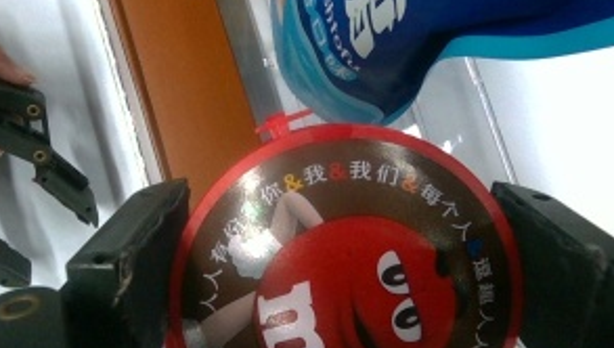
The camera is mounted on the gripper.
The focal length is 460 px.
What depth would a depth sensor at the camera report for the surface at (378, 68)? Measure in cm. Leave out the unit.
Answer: 14.1
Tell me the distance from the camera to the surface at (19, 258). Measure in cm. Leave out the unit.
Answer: 23.9
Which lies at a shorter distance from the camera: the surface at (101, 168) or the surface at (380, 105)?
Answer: surface at (380, 105)
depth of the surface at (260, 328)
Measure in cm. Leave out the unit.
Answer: 8.2
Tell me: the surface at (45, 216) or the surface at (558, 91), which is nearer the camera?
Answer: surface at (45, 216)
